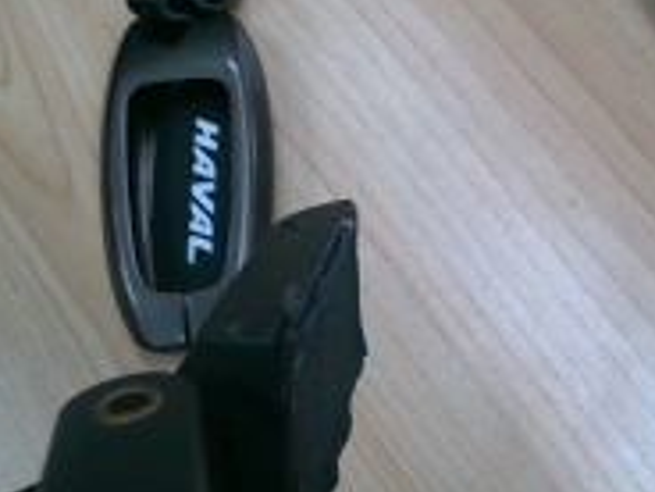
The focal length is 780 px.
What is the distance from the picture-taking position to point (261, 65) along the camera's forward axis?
207 mm

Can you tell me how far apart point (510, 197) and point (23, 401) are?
128mm

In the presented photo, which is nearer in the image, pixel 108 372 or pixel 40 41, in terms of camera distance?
pixel 108 372

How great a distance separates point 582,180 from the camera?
19.9 cm

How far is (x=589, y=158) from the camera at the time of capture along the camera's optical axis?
0.657ft

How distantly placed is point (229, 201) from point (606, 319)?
0.323 ft

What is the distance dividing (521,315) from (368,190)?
52mm

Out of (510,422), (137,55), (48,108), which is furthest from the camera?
(48,108)

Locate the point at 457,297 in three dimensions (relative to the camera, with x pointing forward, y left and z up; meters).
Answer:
(0.194, -0.033, -0.013)

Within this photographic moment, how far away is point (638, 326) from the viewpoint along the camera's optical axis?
18.5 centimetres

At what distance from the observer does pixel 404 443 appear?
0.185 metres

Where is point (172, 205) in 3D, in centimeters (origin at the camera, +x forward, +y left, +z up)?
(20.1, 3.7, 1.0)

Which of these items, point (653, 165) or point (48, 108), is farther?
point (48, 108)

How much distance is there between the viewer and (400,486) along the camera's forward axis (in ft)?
0.599

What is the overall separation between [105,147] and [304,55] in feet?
0.192

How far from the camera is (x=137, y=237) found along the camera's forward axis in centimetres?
19.8

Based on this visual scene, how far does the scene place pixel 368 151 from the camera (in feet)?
0.688

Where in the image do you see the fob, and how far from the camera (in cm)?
[183,190], 20.2 cm
